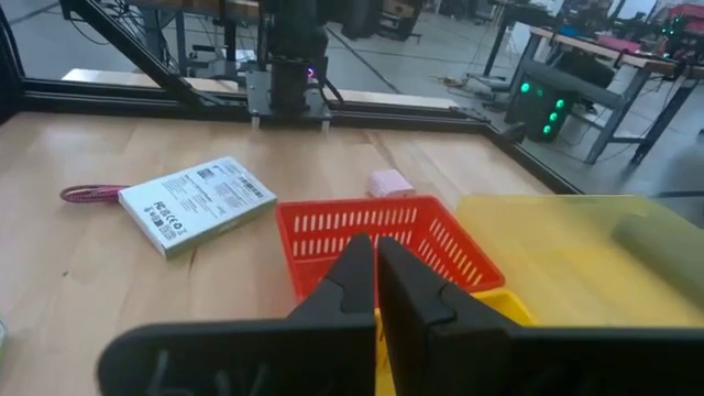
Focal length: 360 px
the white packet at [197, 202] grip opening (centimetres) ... 11.7
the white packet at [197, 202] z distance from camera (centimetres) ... 33.1
